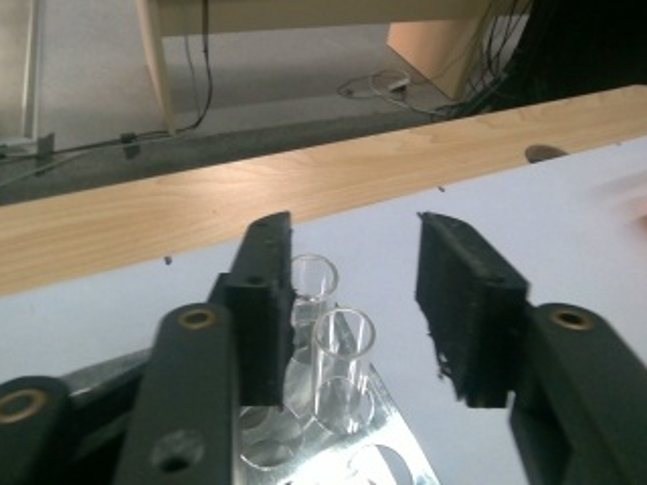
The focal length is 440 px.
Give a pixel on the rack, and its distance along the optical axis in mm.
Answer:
[389,457], 124 mm

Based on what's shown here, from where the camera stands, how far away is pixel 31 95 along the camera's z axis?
1589mm

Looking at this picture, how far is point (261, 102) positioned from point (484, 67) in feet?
2.867

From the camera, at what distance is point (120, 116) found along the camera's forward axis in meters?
1.551

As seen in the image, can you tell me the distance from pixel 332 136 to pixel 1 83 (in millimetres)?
1282

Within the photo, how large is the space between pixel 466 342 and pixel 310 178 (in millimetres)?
285

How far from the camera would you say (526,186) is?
0.343m

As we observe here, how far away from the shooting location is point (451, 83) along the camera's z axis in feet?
5.906

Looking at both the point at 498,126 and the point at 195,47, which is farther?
the point at 195,47

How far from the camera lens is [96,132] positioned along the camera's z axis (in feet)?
4.835

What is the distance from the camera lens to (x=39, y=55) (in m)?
1.806

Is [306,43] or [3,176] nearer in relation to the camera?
[3,176]

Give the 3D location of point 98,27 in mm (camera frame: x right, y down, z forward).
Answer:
(-1080, -1033, 2059)

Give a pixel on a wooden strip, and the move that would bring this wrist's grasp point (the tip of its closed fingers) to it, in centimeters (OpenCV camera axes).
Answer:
[87, 225], offset (-16.9, -1.4, 18.5)

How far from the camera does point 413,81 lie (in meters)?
1.922

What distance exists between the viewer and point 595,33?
1.213 meters

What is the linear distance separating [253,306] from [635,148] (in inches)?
17.55

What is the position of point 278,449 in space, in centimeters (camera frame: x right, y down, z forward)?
(-1.3, 5.8, 12.2)
